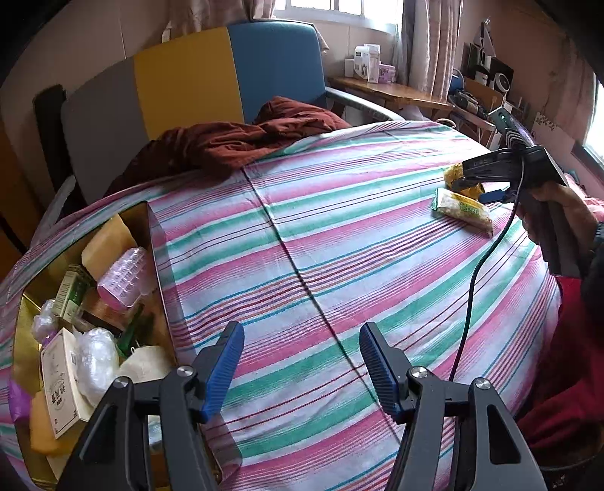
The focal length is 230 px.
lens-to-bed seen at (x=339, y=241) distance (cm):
24.6
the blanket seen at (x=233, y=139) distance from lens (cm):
32.7
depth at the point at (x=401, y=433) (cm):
12.7
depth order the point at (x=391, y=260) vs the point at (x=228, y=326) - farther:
point at (x=391, y=260)
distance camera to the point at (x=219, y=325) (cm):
18.7
